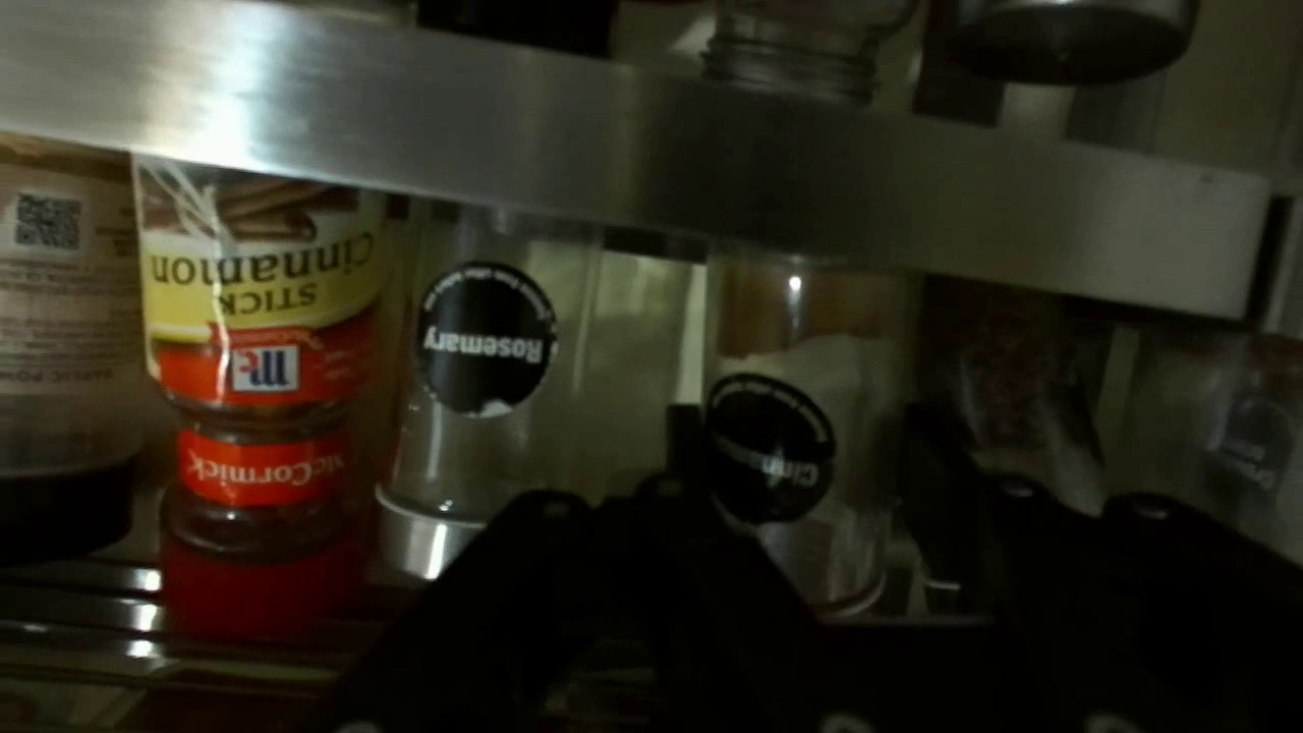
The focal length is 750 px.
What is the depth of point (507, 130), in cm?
11.5
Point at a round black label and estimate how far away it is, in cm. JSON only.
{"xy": [805, 429], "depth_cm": 14.4}
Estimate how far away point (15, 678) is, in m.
0.16
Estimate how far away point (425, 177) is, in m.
0.12
